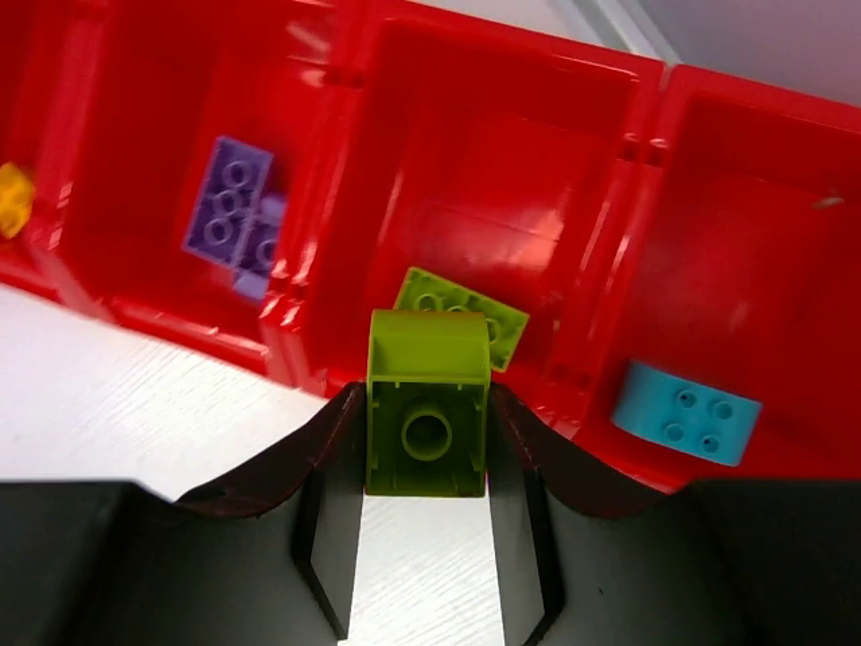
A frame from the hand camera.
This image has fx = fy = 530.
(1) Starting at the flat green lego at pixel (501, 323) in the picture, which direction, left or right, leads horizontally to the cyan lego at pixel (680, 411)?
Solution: right
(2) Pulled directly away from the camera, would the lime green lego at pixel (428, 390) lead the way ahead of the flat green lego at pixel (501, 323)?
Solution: no
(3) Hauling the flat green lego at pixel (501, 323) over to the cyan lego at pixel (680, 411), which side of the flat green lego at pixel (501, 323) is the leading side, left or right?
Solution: right
